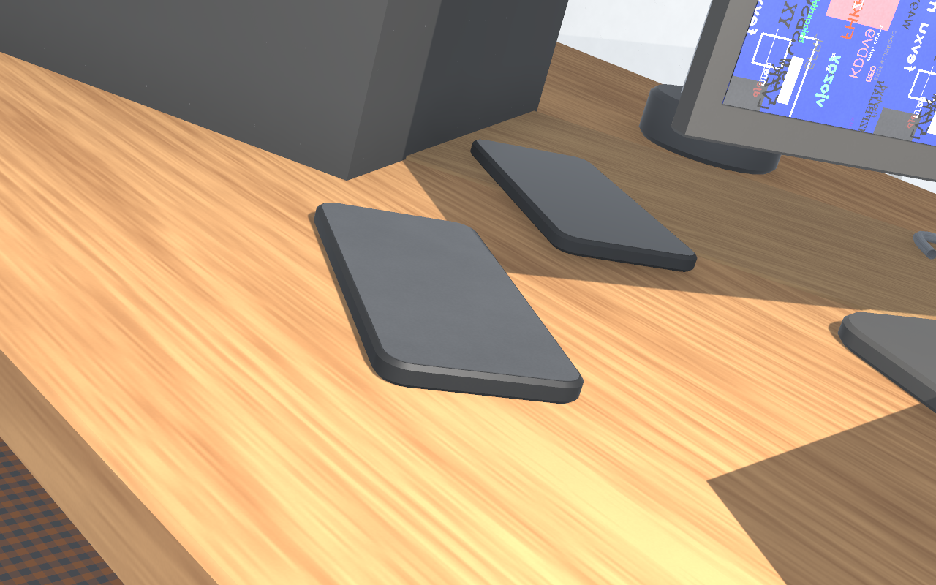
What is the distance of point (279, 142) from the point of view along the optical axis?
0.54 metres

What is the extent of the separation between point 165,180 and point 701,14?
332.2cm

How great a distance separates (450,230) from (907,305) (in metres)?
0.25

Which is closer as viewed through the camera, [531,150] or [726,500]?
[726,500]

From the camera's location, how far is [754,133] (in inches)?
13.41

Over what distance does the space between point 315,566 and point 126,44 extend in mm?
375

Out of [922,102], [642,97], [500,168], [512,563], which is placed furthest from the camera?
[642,97]

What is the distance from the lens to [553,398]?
36.1cm

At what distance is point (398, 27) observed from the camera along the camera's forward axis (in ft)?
1.71

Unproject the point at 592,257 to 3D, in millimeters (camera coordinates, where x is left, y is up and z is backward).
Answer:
(-56, 16, -510)

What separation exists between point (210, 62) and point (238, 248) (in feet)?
0.52

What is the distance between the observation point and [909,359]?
467mm

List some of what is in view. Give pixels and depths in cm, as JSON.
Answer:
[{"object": "phone", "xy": [581, 208], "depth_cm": 55.3}]

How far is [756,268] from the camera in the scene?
565 mm

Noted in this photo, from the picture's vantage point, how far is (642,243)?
522 millimetres

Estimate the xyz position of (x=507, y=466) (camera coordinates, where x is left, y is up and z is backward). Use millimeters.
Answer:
(-11, -49, -317)

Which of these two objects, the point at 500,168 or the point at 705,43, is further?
the point at 500,168

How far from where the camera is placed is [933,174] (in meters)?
0.37
